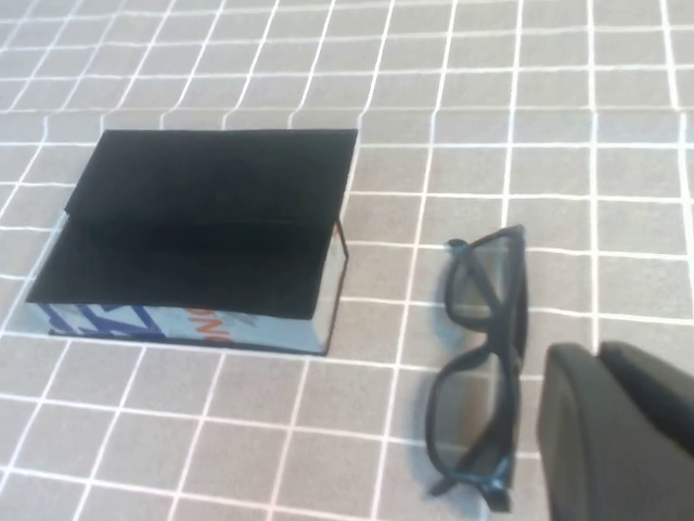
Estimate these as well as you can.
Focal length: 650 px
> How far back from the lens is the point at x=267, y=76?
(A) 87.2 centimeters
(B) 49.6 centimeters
(B)
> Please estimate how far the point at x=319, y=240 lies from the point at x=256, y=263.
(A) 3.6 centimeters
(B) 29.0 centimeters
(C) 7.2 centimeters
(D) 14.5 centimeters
(A)
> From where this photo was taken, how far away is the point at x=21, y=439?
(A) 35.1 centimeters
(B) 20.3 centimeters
(A)
